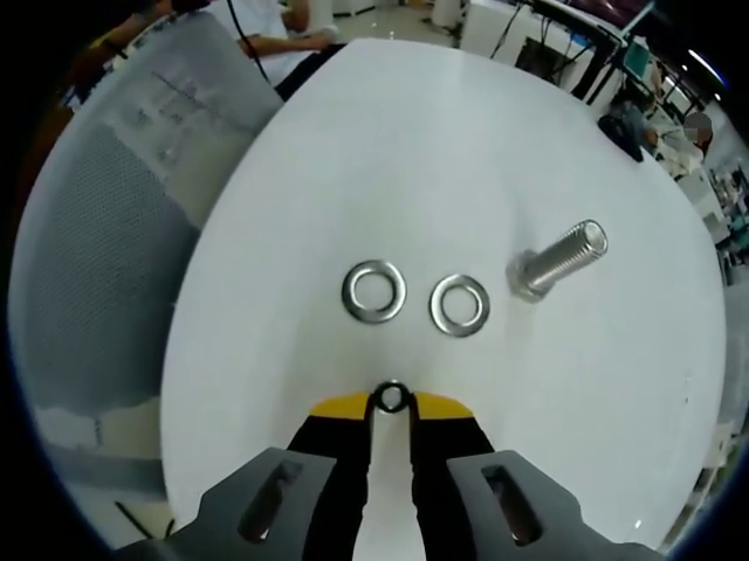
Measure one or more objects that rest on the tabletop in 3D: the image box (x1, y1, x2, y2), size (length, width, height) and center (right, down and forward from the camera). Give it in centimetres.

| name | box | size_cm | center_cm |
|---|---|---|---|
| silver metal bolt | [507, 220, 609, 303] | [2.8, 2.3, 6.6] | [9.2, -0.9, 10.5] |

